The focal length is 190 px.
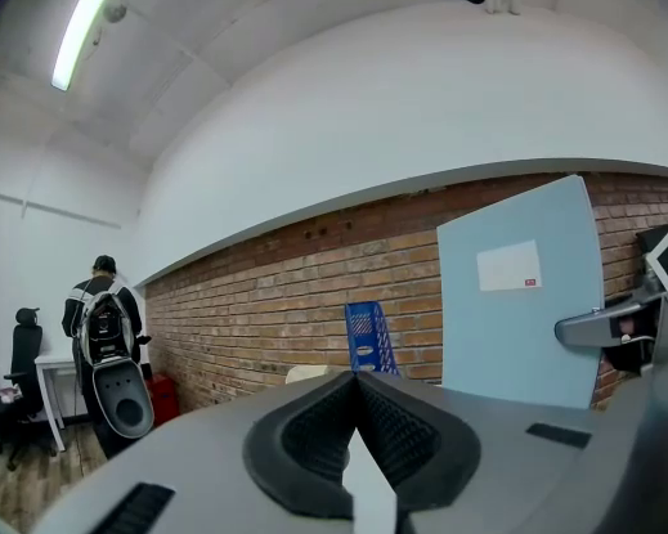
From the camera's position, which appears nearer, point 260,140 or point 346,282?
point 346,282

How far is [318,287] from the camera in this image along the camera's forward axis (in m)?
0.796

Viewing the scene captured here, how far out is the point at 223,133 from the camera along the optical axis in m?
1.144

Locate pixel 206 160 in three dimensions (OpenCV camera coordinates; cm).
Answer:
(-90.1, -74.5, 117.1)

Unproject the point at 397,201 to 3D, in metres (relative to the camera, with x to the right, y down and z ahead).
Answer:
(0.237, -0.255, 0.701)

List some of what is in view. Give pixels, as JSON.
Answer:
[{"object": "backpack", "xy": [102, 314]}, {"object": "folder", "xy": [521, 301]}]

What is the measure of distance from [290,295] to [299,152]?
24.41 inches

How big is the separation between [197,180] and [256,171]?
66.0 centimetres

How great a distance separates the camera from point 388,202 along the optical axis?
717mm

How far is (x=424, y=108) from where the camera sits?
560mm

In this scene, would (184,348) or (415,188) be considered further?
(184,348)

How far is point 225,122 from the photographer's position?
1.168m

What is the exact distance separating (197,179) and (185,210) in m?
0.225

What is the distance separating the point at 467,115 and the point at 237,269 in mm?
1255

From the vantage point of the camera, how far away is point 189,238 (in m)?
1.086

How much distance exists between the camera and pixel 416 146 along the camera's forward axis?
0.557 metres

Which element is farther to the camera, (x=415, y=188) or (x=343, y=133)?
(x=343, y=133)

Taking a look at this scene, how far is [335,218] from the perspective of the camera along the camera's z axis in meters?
0.807
